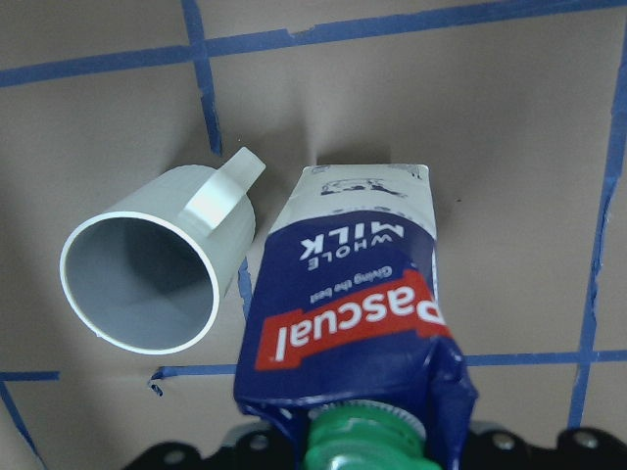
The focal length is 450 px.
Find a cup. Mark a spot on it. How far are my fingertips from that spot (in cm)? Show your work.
Where the fingertips would meet: pixel (349, 402), depth ≈ 16.0 cm
Cup: pixel (149, 266), depth ≈ 28.4 cm
Ahead = object depth - fingertip depth = 28.4 - 16.0 = 12.4 cm
Right of the fingertips ≈ -11.7 cm
Down from the fingertips ≈ -3.8 cm
Total distance = sqrt(ahead^2 + right^2 + down^2) = sqrt(12.4^2 + (-11.7)^2 + (-3.8)^2) = 17.5 cm
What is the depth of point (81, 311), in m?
0.236
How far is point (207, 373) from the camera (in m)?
0.367
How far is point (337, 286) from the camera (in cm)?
14.0
